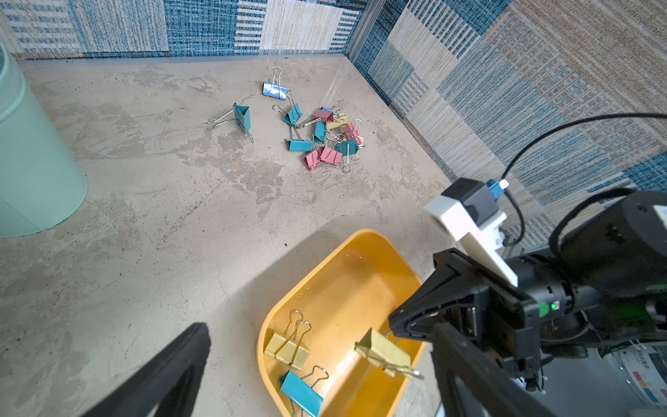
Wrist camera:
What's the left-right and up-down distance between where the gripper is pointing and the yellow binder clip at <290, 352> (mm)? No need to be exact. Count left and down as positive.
40, 197
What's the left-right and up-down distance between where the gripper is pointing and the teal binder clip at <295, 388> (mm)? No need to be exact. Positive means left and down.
31, 209
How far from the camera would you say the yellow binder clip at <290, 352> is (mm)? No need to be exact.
287
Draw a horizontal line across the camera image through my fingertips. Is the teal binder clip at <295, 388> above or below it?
below
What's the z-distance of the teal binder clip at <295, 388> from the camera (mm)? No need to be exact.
265
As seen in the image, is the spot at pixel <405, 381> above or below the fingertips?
below
